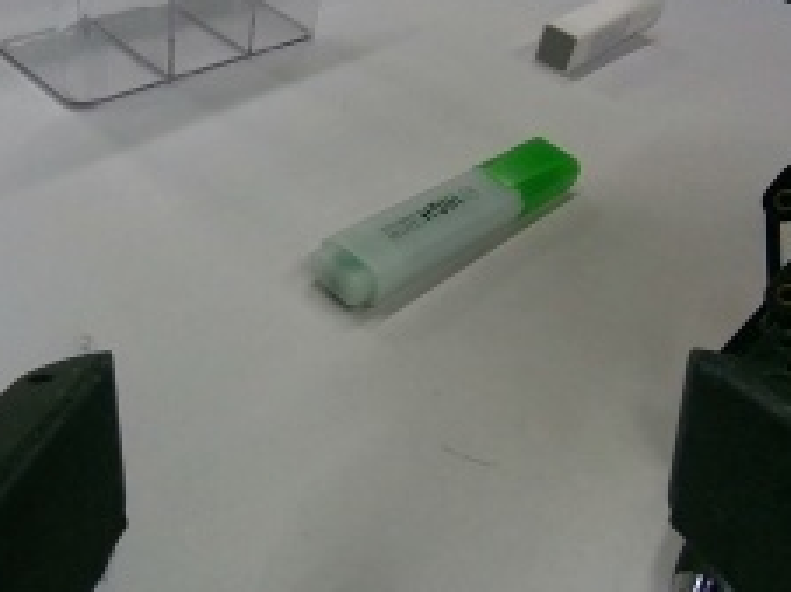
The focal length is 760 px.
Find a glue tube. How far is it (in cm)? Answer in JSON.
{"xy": [439, 225], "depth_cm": 24.0}
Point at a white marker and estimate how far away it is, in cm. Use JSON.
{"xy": [589, 33], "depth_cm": 35.3}
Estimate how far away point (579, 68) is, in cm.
37.1
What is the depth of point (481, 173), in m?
0.26
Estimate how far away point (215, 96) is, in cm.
29.8
